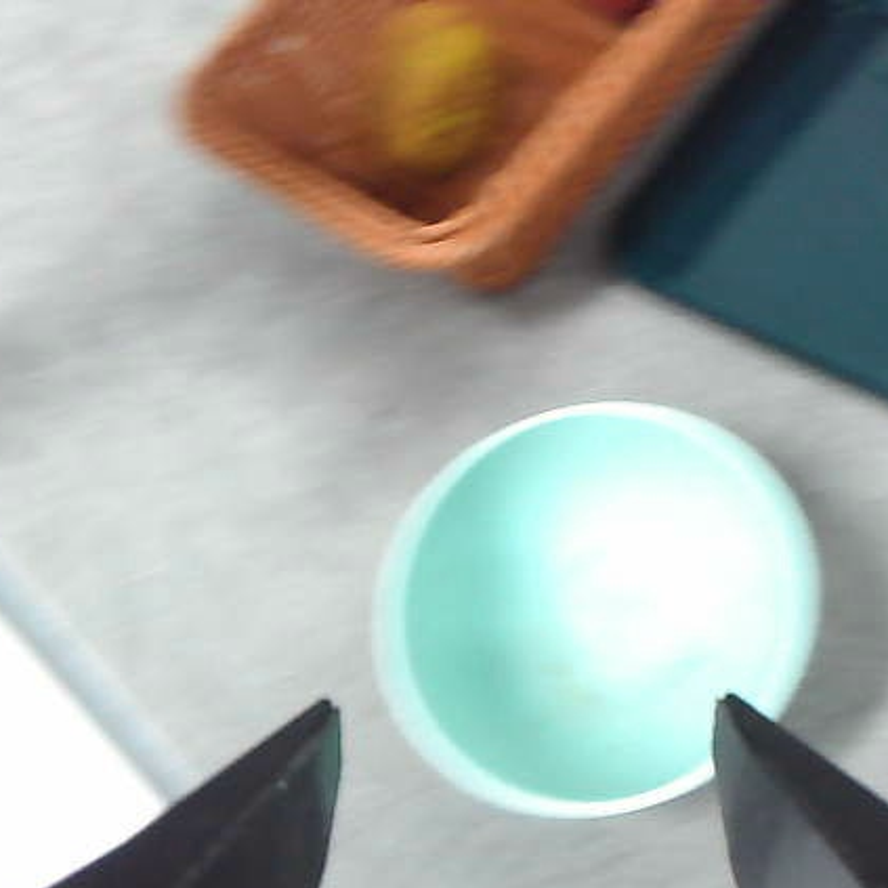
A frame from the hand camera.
L/R of the basket at pixel (276, 103) w.r.t. gripper - Left.
lateral move to align with the mint-teal bowl at pixel (605, 572) - Right: 28 millimetres.
gripper approach distance the mint-teal bowl at pixel (605, 572) - 185 millimetres.
